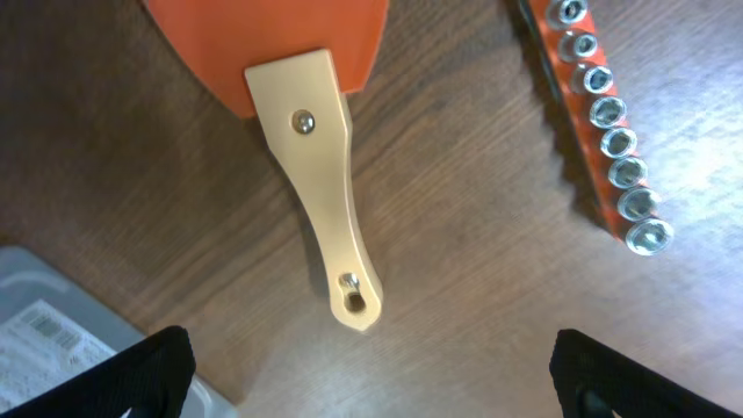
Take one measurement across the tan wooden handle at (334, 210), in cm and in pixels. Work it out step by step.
True size ≈ 12.7 cm
Edge pixels: (286, 58), (370, 325)
Size in the image = √((370 − 286)² + (325 − 58)²) = 280 px
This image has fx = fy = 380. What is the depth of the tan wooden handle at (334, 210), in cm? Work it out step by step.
Distance = focal length × true size ÷ size in the image = 380 × 12.7 ÷ 280 = 17.2 cm
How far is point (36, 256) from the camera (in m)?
0.206
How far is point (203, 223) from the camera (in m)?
0.190
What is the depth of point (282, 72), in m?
0.143
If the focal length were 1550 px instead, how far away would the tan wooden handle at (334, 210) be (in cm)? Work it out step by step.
Distance = focal length × true size ÷ size in the image = 1550 × 12.7 ÷ 280 = 70.3 cm
